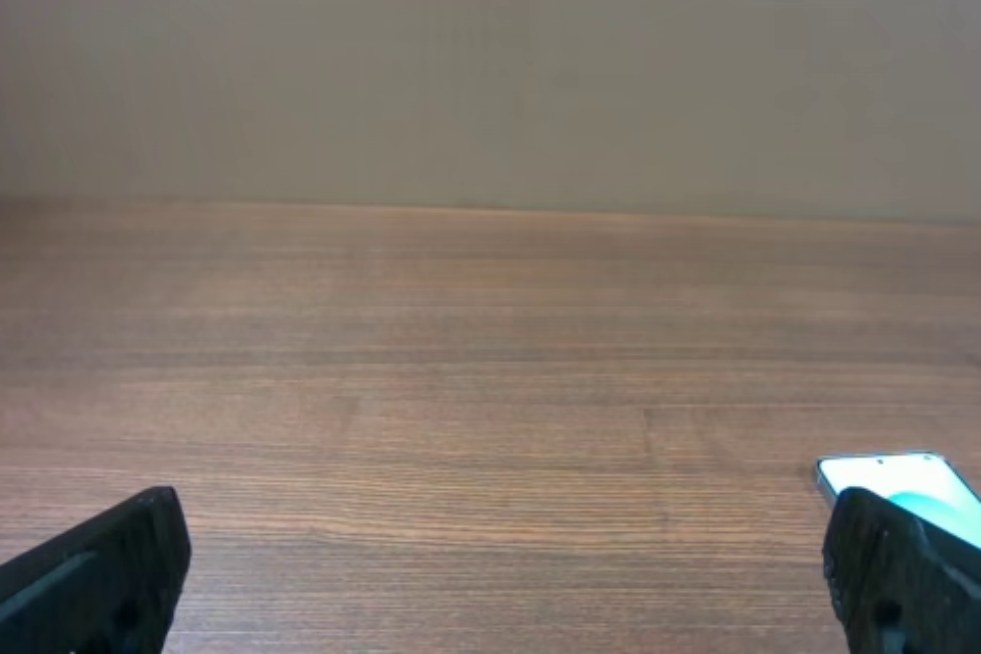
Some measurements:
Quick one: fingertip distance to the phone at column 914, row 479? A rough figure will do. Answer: The gap is 32cm.
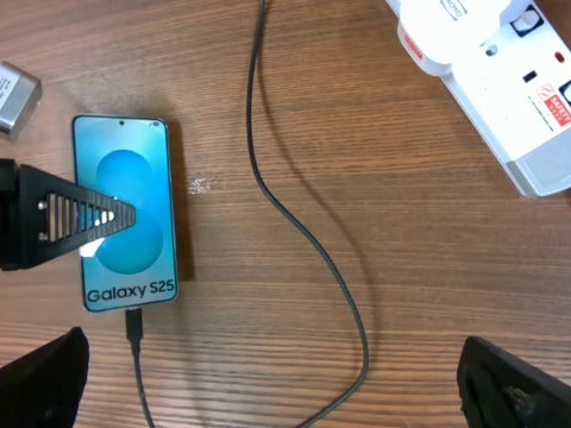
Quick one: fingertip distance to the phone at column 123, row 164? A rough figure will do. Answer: The gap is 25cm.
